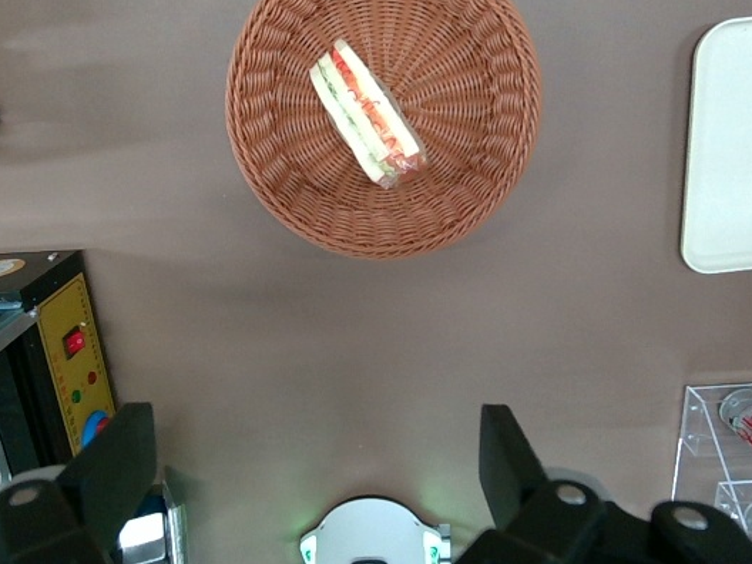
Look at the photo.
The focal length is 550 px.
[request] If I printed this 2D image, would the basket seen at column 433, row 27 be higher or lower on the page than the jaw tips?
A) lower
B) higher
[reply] B
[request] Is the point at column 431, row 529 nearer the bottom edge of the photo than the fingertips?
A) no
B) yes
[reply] B
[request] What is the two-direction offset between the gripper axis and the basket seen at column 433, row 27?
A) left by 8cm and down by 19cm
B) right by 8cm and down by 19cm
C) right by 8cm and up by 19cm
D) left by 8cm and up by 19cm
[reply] C
